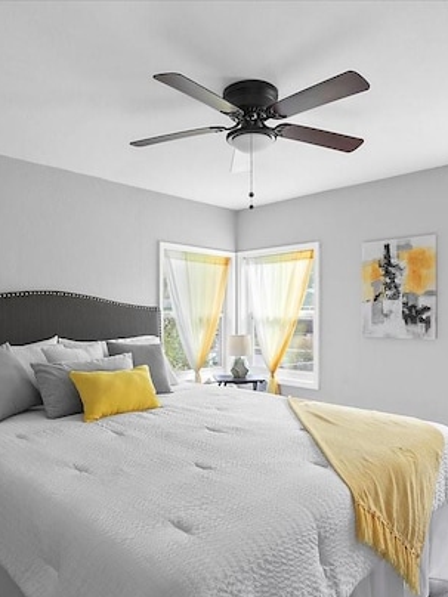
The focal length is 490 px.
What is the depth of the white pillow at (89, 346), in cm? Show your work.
Opposite edges: (59, 343), (106, 347)
Actual size: about 35.2 cm
Size in pixels = sqrt((106 - 59)^2 + (347 - 343)^2) = 47 px
Depth = focal length * actual size / size in pixels = 490 * 35.2 / 47 = 367.0 cm
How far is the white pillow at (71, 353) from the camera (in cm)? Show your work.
Opposite edges: (43, 354), (90, 351)
Actual size: about 31.7 cm
Size in pixels = sqrt((90 - 43)^2 + (354 - 351)^2) = 47 px
Depth = focal length * actual size / size in pixels = 490 * 31.7 / 47 = 330.5 cm
